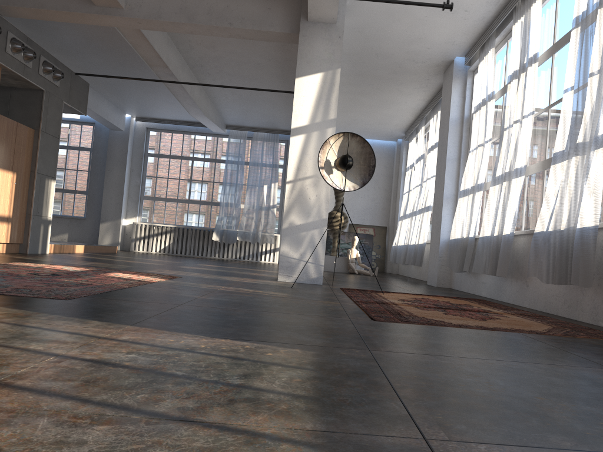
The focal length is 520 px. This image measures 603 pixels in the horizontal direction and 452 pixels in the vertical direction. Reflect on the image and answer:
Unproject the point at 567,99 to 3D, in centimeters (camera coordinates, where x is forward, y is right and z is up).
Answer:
(516, 242, 136)

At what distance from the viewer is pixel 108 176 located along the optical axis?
1527cm

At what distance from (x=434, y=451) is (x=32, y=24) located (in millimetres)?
10449

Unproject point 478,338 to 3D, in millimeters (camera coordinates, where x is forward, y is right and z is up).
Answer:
(2999, 891, -580)

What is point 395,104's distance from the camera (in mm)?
11999

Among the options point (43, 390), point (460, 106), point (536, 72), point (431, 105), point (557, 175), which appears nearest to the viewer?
point (43, 390)

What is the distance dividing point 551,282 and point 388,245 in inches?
419

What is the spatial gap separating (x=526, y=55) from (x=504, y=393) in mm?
5753

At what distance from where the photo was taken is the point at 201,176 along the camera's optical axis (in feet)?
51.5

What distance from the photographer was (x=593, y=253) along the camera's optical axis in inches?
167

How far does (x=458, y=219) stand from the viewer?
27.4ft

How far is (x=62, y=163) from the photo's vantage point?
15.6 meters

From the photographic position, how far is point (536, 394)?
175 centimetres

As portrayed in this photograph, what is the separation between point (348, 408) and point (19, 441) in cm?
77

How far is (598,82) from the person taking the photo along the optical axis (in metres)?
4.66

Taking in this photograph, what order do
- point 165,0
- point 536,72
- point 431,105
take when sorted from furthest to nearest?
point 431,105, point 165,0, point 536,72

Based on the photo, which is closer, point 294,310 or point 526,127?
point 294,310

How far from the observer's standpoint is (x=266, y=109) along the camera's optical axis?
43.9ft

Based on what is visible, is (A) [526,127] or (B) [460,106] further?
(B) [460,106]

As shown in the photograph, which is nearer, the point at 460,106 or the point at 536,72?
the point at 536,72

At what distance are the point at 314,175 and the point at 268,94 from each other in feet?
19.2

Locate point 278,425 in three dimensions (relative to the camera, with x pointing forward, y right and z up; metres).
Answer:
(1.22, -0.10, -0.44)

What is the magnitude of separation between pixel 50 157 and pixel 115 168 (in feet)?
21.2
